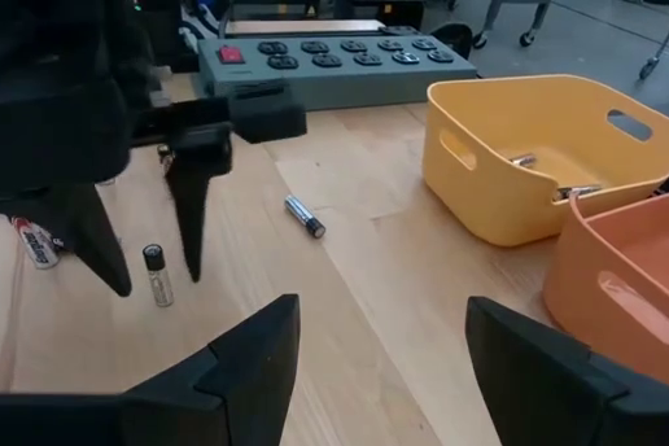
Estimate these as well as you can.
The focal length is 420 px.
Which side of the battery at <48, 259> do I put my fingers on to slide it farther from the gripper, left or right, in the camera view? right
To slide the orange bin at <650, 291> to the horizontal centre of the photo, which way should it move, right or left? left
